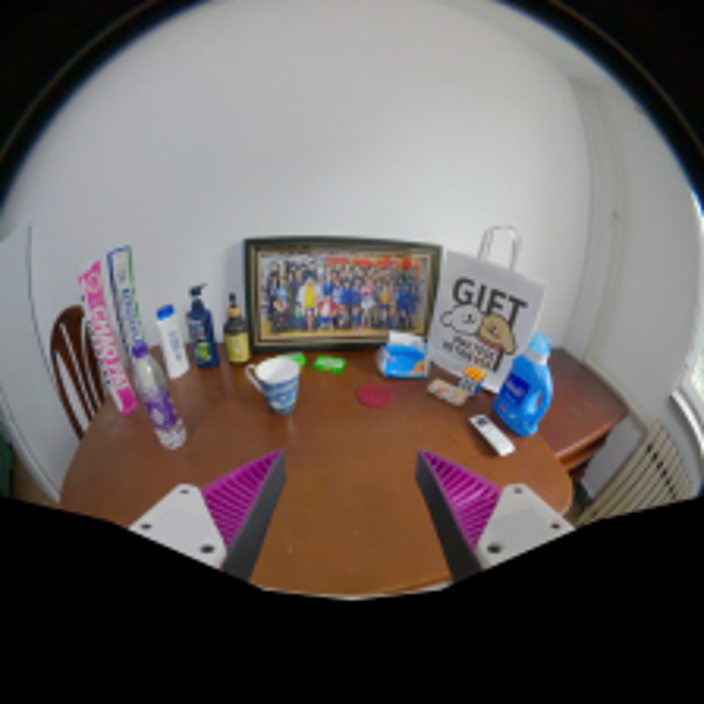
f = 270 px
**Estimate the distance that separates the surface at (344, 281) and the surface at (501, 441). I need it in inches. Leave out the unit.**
24.0

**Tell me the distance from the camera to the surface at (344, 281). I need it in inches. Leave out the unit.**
31.6

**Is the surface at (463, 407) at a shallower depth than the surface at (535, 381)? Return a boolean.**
False

